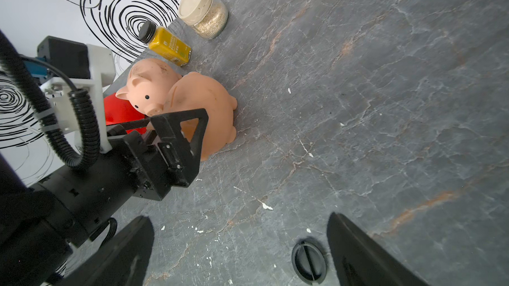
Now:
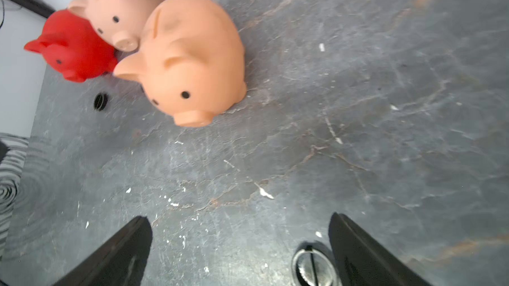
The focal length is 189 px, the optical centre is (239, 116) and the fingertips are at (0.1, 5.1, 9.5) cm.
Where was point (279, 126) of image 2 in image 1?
[269, 152]
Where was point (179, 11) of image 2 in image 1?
[186, 90]
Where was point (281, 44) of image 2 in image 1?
[262, 92]
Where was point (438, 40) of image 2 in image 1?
[360, 74]
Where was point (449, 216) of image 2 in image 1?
[391, 195]
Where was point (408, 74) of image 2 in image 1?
[347, 100]
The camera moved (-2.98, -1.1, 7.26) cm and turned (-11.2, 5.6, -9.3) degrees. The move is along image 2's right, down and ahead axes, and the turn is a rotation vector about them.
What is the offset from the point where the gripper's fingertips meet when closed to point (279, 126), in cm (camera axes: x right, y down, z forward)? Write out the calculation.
In image 1: (269, 152)
Lens distortion: small
With the camera's turn undone = (269, 152) rotated by (11.2, -5.6, 9.3) degrees = (247, 117)
Shift in x = 247 - 279 = -32 px
Pixels from centre = 247 - 239 = 8 px
Depth = (focal length * move right - pixels from centre * move ahead) / shift = (189 * (-2.98) - 8 * 7.26) / (-32) = (-563.22 - 58.08) / (-32) = -621.3 / (-32) = 19.4 cm
Right of the camera = (x - centre x) * depth / focal length = (279 - 239) * 19.4 / 189 = 4.1 cm
Down from the camera = (y - centre y) * depth / focal length = (126 - 116) * 19.4 / 189 = 1.0 cm
From the fingertips = (right, down, depth) - fingertips = (4.1, 1.0, 19.4) - (0.1, 5.1, 9.5) = (4.0, -4.1, 9.9) cm
Between the fingers? no
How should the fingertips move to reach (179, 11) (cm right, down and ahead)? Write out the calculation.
In image 1: (186, 90)
Lens distortion: small, but non-square pixels can throw off triangulation
Estimated depth: about 16.0 cm
Right of the camera: about -5.1 cm
Down from the camera: about -8.4 cm
From the fingertips = (right, down, depth) - fingertips = (-5.1, -8.4, 16.0) - (0.1, 5.1, 9.5) = (-5.2, -13.5, 6.5) cm
Between the fingers? no
